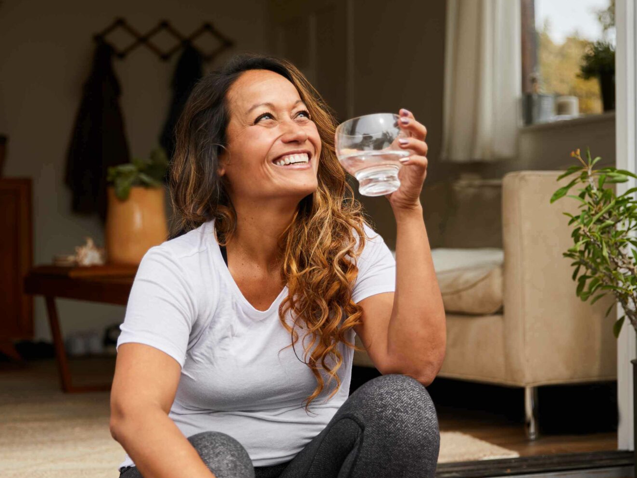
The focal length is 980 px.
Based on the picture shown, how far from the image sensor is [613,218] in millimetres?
2145

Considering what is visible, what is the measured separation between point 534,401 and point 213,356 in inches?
60.6

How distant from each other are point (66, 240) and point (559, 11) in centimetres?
320

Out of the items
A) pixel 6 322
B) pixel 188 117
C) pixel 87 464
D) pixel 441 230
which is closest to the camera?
pixel 188 117

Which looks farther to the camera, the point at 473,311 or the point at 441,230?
the point at 441,230

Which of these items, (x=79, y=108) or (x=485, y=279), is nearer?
(x=485, y=279)

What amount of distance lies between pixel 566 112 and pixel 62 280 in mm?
2155

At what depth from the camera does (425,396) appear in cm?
143

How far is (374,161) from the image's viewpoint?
52.4 inches

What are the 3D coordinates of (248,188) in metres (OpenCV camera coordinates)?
(-0.11, -0.08, 1.57)

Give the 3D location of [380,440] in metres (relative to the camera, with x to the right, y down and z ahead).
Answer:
(0.09, 0.28, 1.37)

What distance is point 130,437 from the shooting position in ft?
4.21

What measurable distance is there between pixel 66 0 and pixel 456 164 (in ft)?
8.92

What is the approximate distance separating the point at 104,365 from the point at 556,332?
9.37 ft

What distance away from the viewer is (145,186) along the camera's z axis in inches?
148

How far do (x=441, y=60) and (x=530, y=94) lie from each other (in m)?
0.66

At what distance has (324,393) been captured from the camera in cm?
161

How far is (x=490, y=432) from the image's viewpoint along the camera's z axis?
2.91 m

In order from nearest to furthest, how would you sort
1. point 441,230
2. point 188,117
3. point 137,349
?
point 137,349, point 188,117, point 441,230

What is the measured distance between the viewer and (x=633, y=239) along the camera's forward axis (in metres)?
2.13

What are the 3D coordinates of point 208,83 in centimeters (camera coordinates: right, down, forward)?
(-18, -26, 164)

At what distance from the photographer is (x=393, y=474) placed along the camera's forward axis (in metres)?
1.37

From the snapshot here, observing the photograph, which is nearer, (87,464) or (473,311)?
(87,464)
